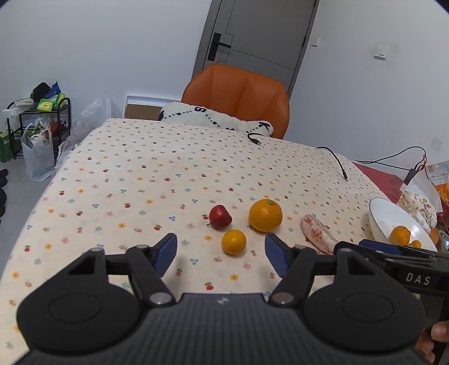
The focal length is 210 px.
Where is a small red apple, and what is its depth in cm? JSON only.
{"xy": [220, 216], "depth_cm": 21.5}
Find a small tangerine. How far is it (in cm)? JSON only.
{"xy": [234, 241], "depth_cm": 19.1}
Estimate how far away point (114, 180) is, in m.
0.24
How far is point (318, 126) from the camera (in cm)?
138.3
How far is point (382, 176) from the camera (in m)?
0.62
